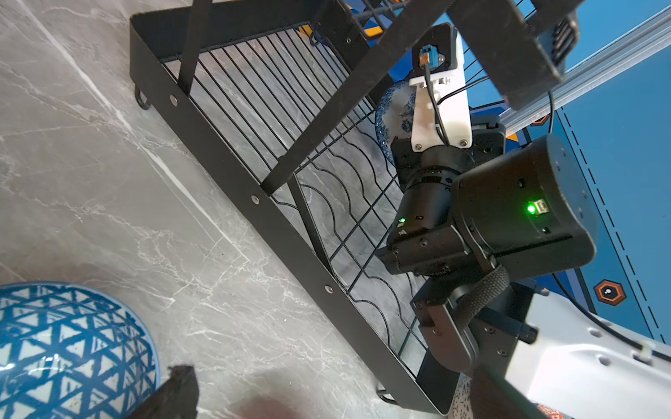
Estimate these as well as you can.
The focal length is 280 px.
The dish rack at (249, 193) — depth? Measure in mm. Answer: 252
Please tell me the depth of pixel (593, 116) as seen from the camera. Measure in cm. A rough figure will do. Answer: 60
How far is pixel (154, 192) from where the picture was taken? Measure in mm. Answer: 247
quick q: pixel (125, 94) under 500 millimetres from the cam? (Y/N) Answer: Y
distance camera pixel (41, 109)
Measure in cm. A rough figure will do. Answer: 22
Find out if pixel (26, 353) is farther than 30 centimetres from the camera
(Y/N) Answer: N
